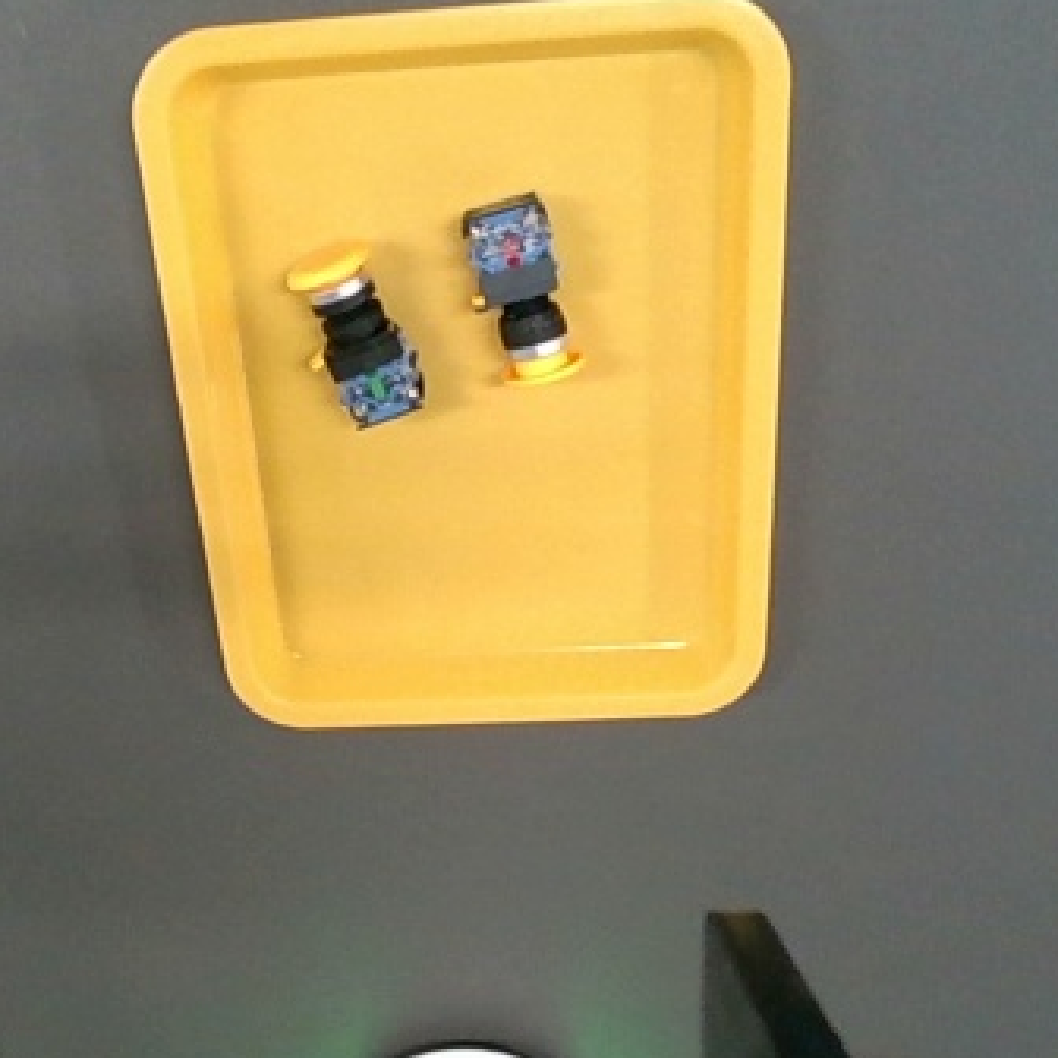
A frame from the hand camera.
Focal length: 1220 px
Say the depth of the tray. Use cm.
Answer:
61.5 cm.
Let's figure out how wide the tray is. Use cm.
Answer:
26.7 cm.
